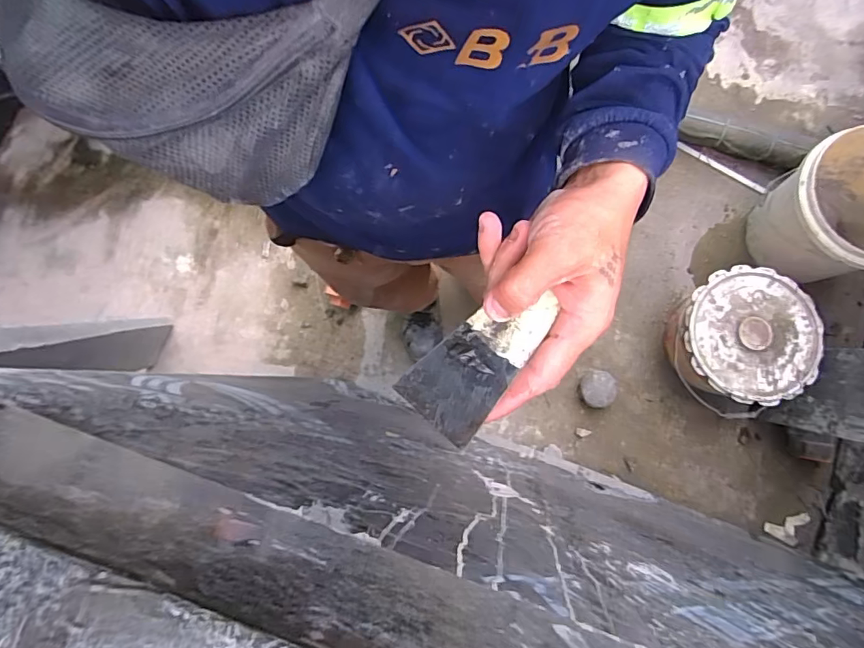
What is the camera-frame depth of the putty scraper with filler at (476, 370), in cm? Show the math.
Opposite edges: (549, 292), (431, 423)
True size parallel to the image plane: about 10.0 cm
Size in pixels = sqrt((549 - 431)^2 + (423 - 292)^2) = 176 px
Focal length: about 500 px
Distance = focal length * true size / size in pixels = 500 * 10.0 / 176 = 28.4 cm
